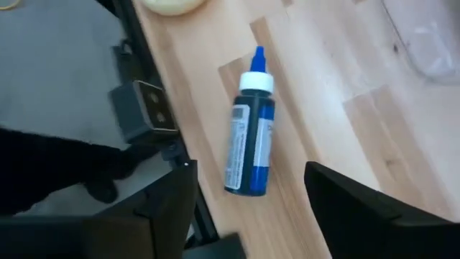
Distance from the fingertips to the blue-capped bottle near (251,144): 2.8 inches.
